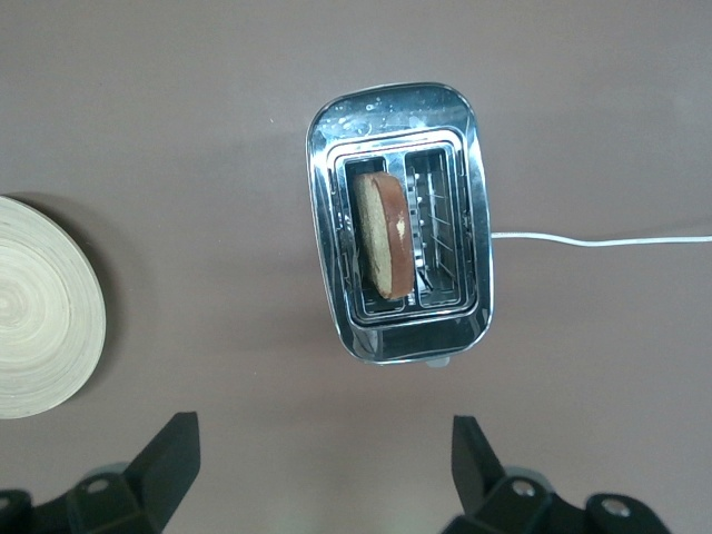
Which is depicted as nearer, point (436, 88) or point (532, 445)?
point (436, 88)

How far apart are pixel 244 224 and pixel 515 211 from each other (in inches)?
13.90

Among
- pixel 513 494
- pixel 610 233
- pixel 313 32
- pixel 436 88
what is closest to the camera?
pixel 513 494

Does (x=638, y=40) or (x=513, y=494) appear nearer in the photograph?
(x=513, y=494)

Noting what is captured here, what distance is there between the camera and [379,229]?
1.131 ft

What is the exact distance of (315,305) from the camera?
582 mm

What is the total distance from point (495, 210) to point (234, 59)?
0.377 metres

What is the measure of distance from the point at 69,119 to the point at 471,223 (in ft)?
1.675

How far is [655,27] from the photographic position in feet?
1.687

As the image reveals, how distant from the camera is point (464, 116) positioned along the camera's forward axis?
360mm

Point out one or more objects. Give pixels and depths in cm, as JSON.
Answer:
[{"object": "bread", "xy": [384, 231], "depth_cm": 33.3}, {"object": "toaster", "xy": [401, 122], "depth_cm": 36.0}]

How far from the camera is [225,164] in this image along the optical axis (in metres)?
0.547

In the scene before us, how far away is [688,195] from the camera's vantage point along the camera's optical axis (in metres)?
0.552

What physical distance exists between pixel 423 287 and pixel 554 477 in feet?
1.315

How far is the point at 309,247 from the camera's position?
567 mm

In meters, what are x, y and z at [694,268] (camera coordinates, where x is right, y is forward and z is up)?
(0.450, 0.571, 0.000)

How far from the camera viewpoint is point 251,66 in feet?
1.718

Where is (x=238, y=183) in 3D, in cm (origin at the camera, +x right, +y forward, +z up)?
(-15.4, 55.1, 11.0)
